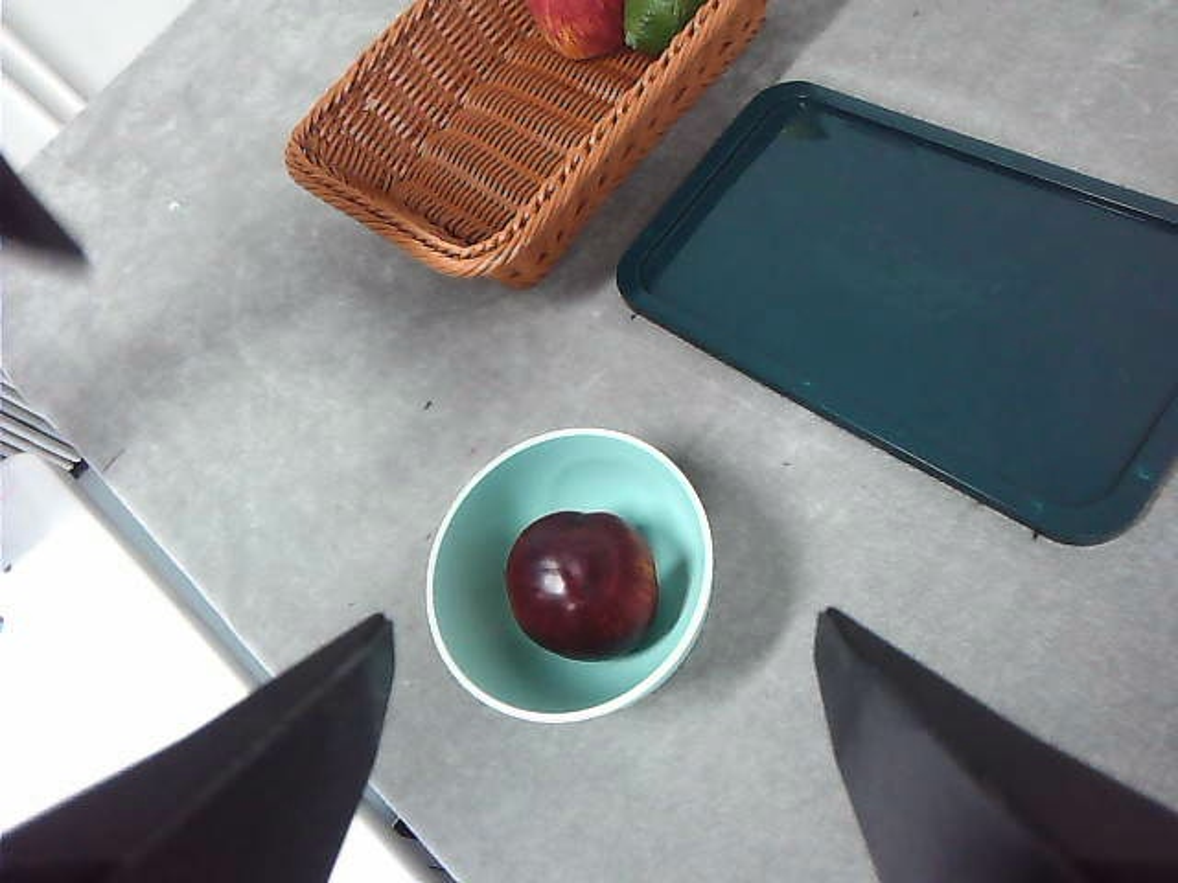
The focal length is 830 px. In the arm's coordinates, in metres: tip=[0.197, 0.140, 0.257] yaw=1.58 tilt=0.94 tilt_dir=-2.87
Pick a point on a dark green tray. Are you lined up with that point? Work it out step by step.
Dark green tray: at (923, 304)
Where the gripper would land, going straight down: (805, 813)
Offset right in the picture ≈ 0.080 m
Offset up in the picture ≈ 0.214 m
Picture right, in the arm's axes = (cos(yaw), sin(yaw)) = (cos(1.58), sin(1.58)) = (-0.009, 1.000)
Picture up, in the arm's axes = (-sin(yaw), cos(yaw)) = (-1.000, -0.009)
Move = offset right · picture right + offset up · picture up = 0.080 · (-0.009, 1.000) + 0.214 · (-1.000, -0.009) = (-0.215, 0.078) m
New position = tip + move = (0.197, 0.140) + (-0.215, 0.078) = (-0.018, 0.218) m
Distance to move = √((-0.215)² + 0.078²) = 0.229 m
Lined up (within 0.02 m)? 0.229 ≥ 0.02, so no
